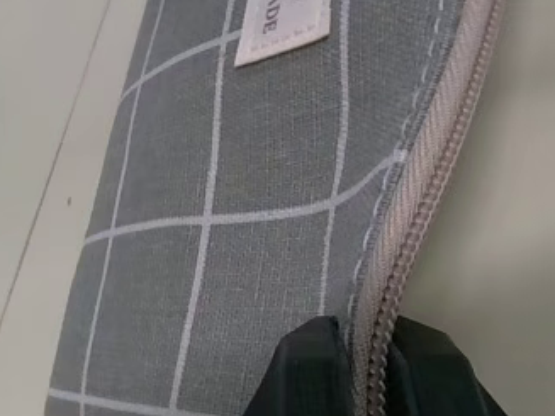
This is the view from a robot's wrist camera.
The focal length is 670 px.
I want to know how far point (99, 34) is from the camera.
a) 20.3in b) 10.8in c) 38.1in d) 71.7in
Answer:
b
Point (111, 153) vs point (528, 46): is the first one farther from the camera?
a) No b) Yes
Answer:
b
Distance between point (70, 209) and point (477, 331) please
a) 19.4in b) 9.3in c) 6.4in d) 13.4in
Answer:
c
Check if point (70, 209) is closer to camera than point (213, 411).
a) Yes b) No
Answer:
b
Determine whether point (477, 331) is positioned at a distance of less than 5.5in from the camera.
a) Yes b) No
Answer:
a
Please tell me the depth of point (477, 333) as seen from the camera.
a) 1.7in b) 3.7in c) 0.8in d) 0.4in
Answer:
b
